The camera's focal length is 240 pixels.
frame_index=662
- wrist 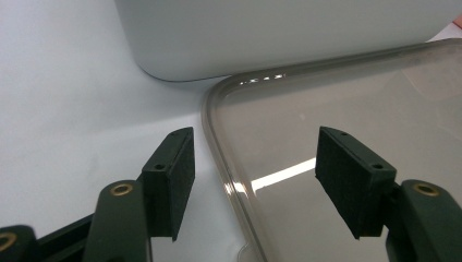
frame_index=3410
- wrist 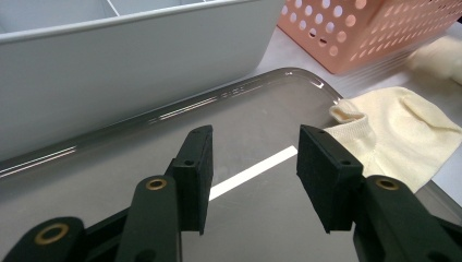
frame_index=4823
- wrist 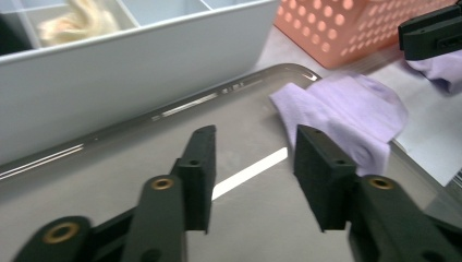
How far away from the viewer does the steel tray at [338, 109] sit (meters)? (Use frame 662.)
about 0.167 m
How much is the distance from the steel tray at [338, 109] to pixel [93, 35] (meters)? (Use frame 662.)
about 0.181 m
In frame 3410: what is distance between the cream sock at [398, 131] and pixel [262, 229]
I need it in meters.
about 0.153 m
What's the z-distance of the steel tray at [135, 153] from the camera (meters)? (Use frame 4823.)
about 0.168 m
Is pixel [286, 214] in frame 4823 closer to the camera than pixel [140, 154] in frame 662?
no
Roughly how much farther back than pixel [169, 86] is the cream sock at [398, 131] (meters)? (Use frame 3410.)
about 0.044 m
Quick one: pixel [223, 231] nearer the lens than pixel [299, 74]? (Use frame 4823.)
yes
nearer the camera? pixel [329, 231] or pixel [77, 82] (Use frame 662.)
pixel [329, 231]
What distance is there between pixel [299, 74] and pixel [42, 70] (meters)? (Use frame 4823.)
about 0.210 m
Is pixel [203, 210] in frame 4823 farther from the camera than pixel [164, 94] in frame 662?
no
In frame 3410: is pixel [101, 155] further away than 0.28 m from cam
no
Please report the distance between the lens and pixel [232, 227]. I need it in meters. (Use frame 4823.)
about 0.149 m
